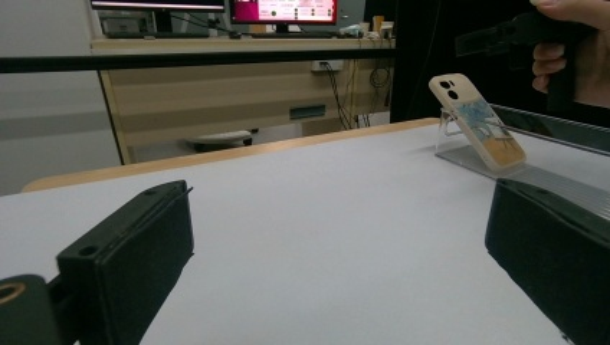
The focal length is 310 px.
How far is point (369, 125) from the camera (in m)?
1.91
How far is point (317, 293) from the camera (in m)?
0.23
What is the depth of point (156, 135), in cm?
138.9
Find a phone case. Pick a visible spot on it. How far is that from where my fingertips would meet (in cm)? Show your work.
Where the fingertips would meet: at (332, 192), depth ≈ 11.4 cm
Phone case: at (497, 147), depth ≈ 42.6 cm
Forward = object depth - fingertip depth = 42.6 - 11.4 = 31.2 cm
Right of the fingertips ≈ 25.3 cm
Down from the fingertips ≈ -4.2 cm
Total distance = √(forward² + right² + down²) = √(31.2² + 25.3² + (-4.2)²) = 40.4 cm
